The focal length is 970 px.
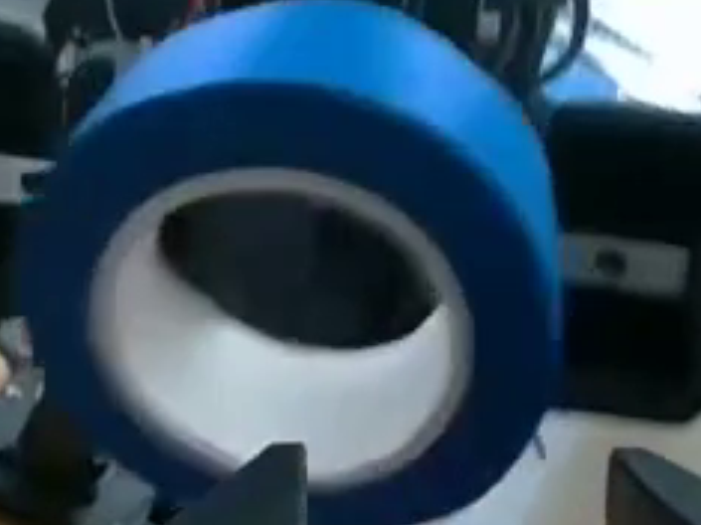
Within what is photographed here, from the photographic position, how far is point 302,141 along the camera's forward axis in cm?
10.0

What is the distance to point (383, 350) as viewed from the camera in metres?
0.126

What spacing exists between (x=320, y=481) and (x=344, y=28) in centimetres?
5.4

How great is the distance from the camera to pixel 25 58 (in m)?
0.210

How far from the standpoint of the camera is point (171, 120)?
10.2 cm

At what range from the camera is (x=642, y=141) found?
19.1cm

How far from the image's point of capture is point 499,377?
10.9 cm

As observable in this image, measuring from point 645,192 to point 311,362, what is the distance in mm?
95

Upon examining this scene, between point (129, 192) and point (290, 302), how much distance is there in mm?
31

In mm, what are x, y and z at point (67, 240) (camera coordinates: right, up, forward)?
(-32, 2, 110)

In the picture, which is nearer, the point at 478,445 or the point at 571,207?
the point at 478,445

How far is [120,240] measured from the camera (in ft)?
0.358

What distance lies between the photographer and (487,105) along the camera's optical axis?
4.42 inches

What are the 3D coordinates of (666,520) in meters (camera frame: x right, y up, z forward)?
(0.029, -0.024, 0.086)

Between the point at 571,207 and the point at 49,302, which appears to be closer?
the point at 49,302

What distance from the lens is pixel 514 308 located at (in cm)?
10.6

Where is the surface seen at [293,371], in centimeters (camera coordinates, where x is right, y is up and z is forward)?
(-0.7, -1.5, 12.9)

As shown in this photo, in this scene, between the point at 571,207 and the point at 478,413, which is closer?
the point at 478,413

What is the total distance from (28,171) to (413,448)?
0.134 meters

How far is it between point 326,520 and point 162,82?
57 millimetres
